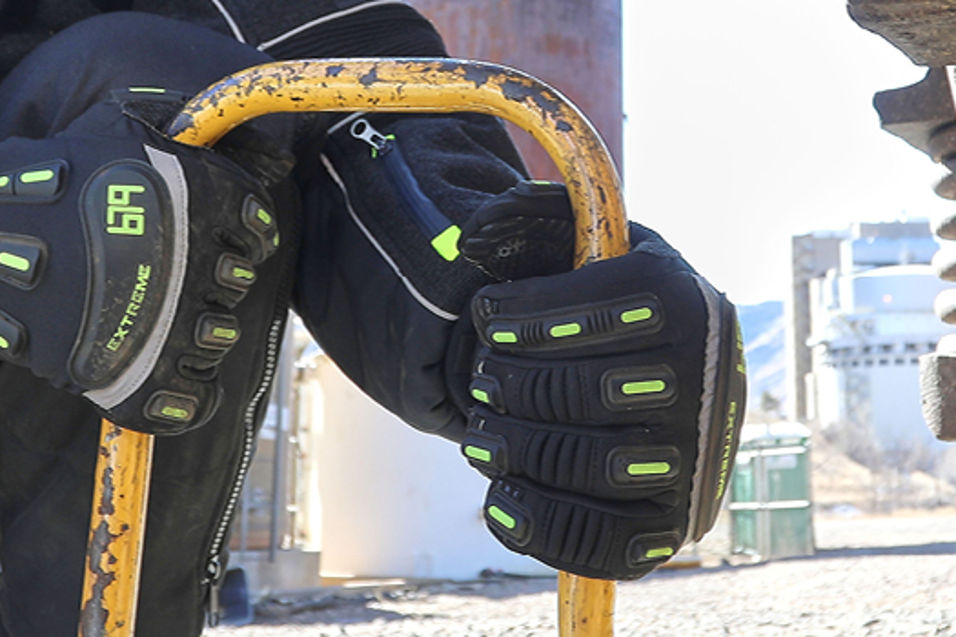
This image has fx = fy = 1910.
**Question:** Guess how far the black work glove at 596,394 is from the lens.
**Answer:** 24.8 inches

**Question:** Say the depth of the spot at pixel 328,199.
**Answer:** 31.8 inches

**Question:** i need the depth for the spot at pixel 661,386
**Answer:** 24.6 inches

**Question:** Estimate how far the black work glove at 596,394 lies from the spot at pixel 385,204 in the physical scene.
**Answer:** 6.7 inches

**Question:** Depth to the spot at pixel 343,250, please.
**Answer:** 31.2 inches

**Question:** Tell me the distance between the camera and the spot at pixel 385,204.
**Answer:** 30.3 inches

